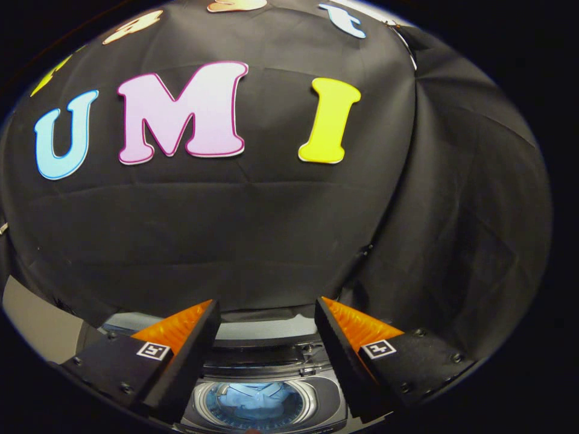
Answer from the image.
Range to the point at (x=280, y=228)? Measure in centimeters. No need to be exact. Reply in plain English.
Relative to the camera, the point at (x=280, y=228) sits at a depth of 65 cm.
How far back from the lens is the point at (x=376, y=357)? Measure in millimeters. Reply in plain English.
Relative to the camera, the point at (x=376, y=357) sits at a depth of 58 mm.
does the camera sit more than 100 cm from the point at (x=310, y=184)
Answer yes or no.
no
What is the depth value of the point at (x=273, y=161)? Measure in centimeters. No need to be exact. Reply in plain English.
From the lens, the point at (x=273, y=161) is about 53 cm away.
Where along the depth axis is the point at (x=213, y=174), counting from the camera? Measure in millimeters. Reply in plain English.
The point at (x=213, y=174) is at a depth of 492 mm.
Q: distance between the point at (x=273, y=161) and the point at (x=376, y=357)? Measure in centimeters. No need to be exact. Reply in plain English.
Measured point to point, the point at (x=273, y=161) and the point at (x=376, y=357) are 53 cm apart.
